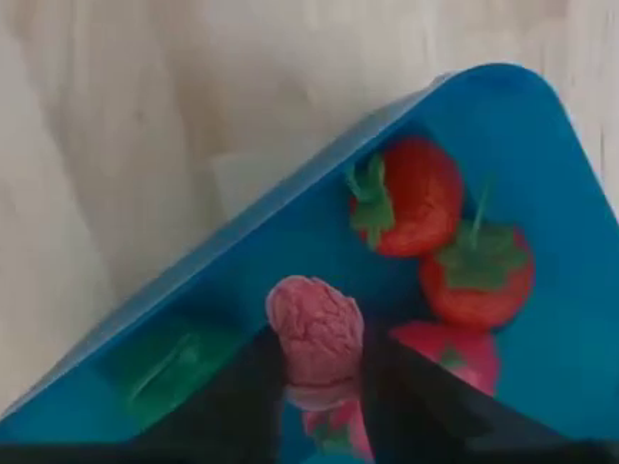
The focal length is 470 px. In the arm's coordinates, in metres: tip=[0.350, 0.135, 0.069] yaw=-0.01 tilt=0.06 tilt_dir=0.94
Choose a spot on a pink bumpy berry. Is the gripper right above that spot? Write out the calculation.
Pink bumpy berry: pixel (315, 330)
Going straight down, the gripper lands at: (324, 338)
Offset right in the image: about -0.003 m
Offset up in the image: about 0.008 m
Image right, in the arm's axes = (cos(yaw), sin(yaw)) = (cos(-0.01), sin(-0.01)) = (1.000, -0.010)
Image up, in the arm's axes = (-sin(yaw), cos(yaw)) = (0.010, 1.000)
Move = offset right * image right + offset up * image up = -0.003 * (1.000, -0.010) + 0.008 * (0.010, 1.000) = (-0.003, 0.008) m
New position = tip + move = (0.350, 0.135) + (-0.003, 0.008) = (0.347, 0.143) m
Distance to move = sqrt((-0.003)^2 + 0.008^2) = 0.009 m
Lined up (within 0.02 m)? 0.009 < 0.02, so yes
